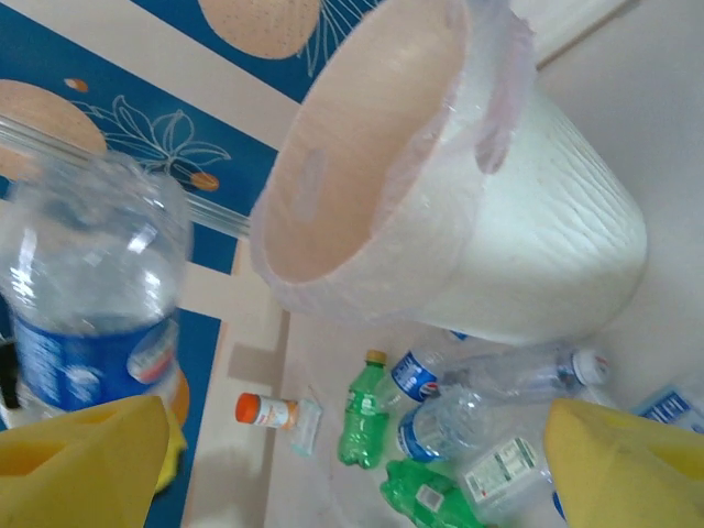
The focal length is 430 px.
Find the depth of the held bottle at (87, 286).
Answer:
14.1 centimeters
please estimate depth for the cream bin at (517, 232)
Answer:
29.7 centimeters
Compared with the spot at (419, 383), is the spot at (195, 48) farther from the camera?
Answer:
Yes
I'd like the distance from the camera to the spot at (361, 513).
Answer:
59.9 centimeters
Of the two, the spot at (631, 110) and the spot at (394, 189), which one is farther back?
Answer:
The spot at (631, 110)
